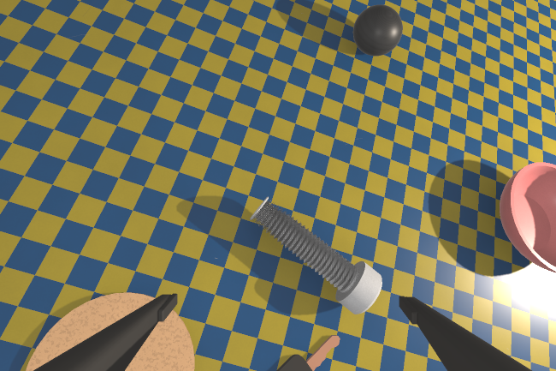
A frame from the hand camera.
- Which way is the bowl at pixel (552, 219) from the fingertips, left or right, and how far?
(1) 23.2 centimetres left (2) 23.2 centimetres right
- 2
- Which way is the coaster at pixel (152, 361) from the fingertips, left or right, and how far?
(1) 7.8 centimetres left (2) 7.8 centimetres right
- 1
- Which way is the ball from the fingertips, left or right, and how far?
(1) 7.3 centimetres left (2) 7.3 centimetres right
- 2
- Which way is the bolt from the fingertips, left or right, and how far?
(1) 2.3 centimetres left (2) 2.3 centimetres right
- 2
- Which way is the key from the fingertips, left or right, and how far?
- 0.9 centimetres right.
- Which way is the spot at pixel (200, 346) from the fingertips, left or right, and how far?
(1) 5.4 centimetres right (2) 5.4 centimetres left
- 2
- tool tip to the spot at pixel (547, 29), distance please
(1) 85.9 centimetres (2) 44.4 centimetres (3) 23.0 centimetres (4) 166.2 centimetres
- 2
